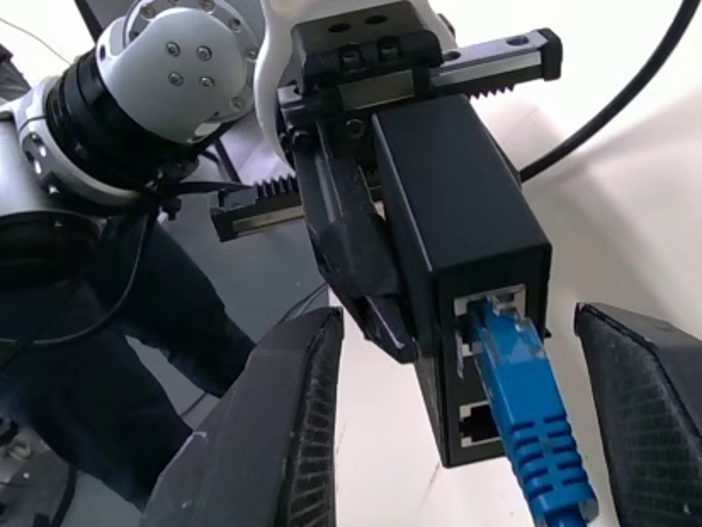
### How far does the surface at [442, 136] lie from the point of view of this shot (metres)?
0.135m.

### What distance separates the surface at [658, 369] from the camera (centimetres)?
7.2cm.

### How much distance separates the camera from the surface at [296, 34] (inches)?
6.7in.

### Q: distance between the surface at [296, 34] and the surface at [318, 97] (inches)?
0.8in.

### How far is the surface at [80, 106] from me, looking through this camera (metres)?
0.283m.

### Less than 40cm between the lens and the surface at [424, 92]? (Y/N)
Y.

